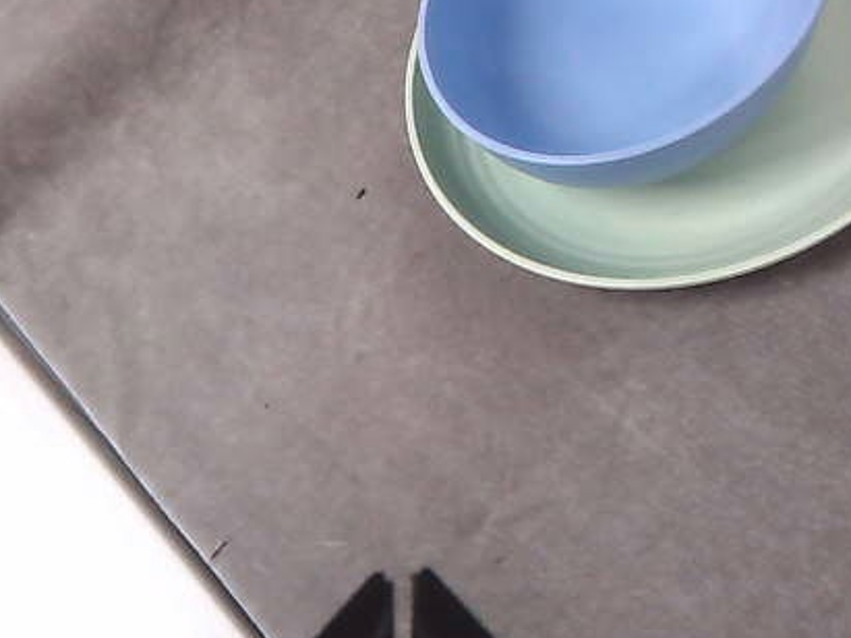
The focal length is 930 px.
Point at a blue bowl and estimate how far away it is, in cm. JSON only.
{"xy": [613, 30], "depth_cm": 36.6}
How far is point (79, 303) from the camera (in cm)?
44.0
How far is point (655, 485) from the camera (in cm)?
30.8
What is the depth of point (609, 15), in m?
0.37
